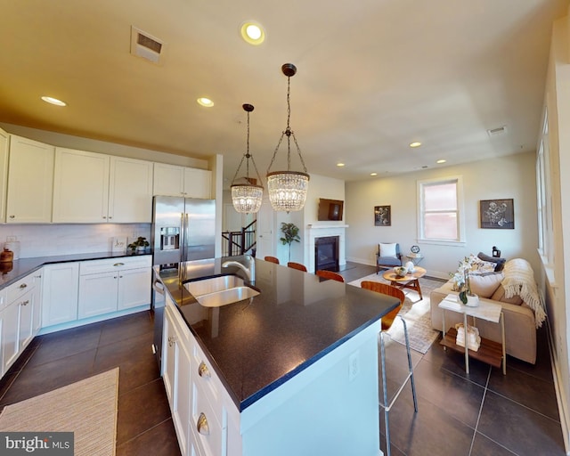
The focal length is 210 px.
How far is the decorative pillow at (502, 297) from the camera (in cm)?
227.5
